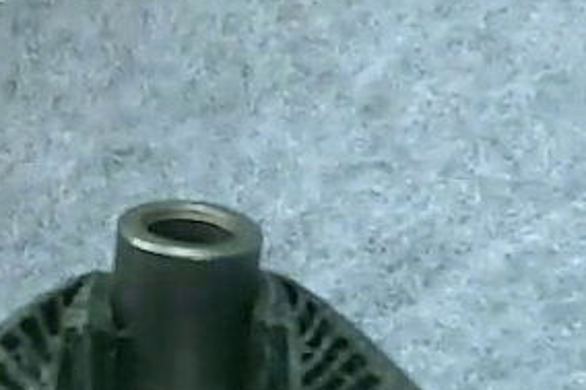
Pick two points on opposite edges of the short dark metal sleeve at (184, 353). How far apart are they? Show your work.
Actual size ≈ 1.6 cm
Endpoints: (121, 345), (246, 361)
Apparent size = √((246 − 121)² + (361 − 345)²) = 126 px
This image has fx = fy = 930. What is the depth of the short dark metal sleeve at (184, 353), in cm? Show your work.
Depth = focal length × actual size / apparent size = 930 × 1.6 / 126 = 11.8 cm
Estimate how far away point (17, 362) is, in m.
0.10
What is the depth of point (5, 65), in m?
0.23
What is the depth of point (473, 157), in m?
0.19
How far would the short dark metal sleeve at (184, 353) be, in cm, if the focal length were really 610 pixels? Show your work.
Depth = focal length × actual size / apparent size = 610 × 1.6 / 126 = 7.7 cm
